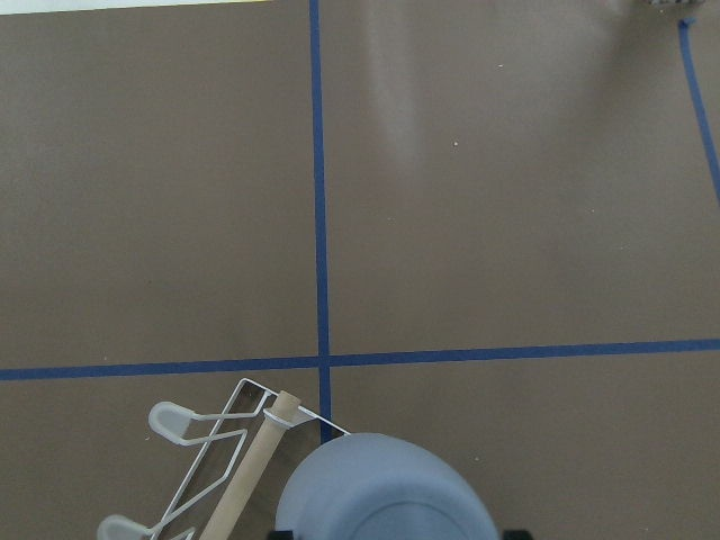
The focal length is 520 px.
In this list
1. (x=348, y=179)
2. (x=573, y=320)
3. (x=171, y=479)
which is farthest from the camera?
(x=348, y=179)

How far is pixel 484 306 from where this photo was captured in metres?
0.49

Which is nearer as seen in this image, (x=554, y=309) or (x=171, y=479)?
(x=171, y=479)

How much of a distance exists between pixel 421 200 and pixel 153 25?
0.36m

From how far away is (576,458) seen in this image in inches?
18.01

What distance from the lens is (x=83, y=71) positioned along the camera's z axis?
56.2cm

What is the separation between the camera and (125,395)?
1.562 feet

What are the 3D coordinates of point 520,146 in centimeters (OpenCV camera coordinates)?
(16.3, -12.8, 53.3)

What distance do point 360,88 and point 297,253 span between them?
192mm

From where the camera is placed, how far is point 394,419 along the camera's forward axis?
0.47 meters

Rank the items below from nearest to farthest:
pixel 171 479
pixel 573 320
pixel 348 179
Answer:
pixel 171 479 → pixel 573 320 → pixel 348 179

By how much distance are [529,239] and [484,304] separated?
0.08 meters

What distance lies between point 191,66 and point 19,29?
0.670ft

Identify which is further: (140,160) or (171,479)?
(140,160)

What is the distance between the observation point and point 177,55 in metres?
0.56

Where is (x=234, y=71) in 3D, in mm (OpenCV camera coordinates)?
(-134, -215, 559)

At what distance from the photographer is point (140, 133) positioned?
542 millimetres

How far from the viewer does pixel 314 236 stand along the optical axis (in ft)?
1.68

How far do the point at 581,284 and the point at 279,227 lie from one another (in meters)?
0.29

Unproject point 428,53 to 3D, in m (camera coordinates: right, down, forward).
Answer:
(0.073, -0.236, 0.562)

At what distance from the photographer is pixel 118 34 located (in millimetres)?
574

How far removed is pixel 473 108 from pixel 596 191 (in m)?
0.15

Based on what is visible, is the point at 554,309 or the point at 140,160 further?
the point at 140,160
